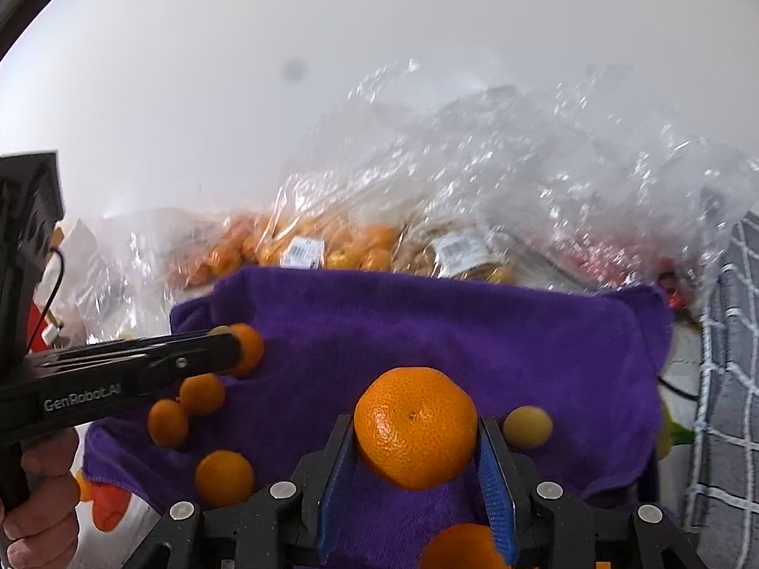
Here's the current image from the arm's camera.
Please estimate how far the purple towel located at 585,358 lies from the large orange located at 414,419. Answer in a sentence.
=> The vector from the purple towel located at 585,358 to the large orange located at 414,419 has a length of 14.9 centimetres.
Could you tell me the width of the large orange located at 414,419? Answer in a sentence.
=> Edge to edge, the large orange located at 414,419 spans 4.0 centimetres.
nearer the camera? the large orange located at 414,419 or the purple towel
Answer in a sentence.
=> Weighing the large orange located at 414,419 against the purple towel for camera distance, the nearer is the large orange.
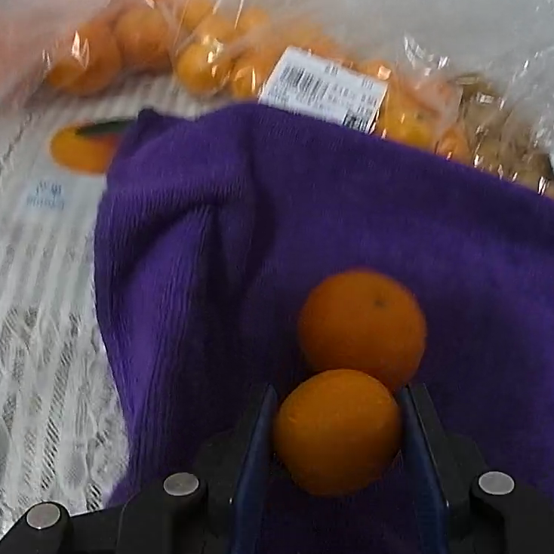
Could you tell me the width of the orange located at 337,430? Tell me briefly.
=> Edge to edge, the orange located at 337,430 spans 3.1 centimetres.
